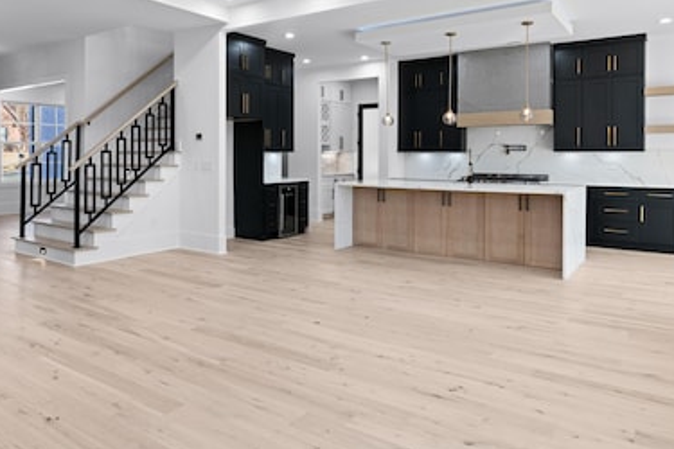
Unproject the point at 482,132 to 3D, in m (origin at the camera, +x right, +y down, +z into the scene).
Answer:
(2.32, -1.54, 9.22)

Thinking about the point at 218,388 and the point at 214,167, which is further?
the point at 214,167

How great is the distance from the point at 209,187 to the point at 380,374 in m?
4.54

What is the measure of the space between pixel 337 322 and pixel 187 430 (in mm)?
1909

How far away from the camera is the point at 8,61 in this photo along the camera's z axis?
890cm

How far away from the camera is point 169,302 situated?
15.4ft

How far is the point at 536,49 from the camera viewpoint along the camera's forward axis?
813 centimetres

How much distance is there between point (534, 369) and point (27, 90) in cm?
1078

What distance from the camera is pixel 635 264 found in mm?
7175

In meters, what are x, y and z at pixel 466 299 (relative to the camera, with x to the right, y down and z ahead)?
(1.12, 0.64, 5.22)

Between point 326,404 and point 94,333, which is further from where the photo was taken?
point 94,333

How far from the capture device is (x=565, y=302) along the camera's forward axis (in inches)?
205

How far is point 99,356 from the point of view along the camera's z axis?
3396 millimetres

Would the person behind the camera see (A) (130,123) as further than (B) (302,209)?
No

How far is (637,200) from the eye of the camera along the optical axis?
817 cm

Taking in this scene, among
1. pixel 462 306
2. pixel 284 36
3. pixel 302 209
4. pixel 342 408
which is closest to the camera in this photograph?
pixel 342 408

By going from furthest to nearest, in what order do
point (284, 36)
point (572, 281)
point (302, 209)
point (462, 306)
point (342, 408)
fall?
point (302, 209), point (284, 36), point (572, 281), point (462, 306), point (342, 408)

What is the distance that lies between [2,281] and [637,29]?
8498 millimetres

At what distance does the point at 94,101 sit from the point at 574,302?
22.0 ft

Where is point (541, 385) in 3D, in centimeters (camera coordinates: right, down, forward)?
(111, 88, 335)

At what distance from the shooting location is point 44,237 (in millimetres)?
6650

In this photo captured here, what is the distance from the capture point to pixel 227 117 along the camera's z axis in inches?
295

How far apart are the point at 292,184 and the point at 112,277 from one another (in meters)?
3.78
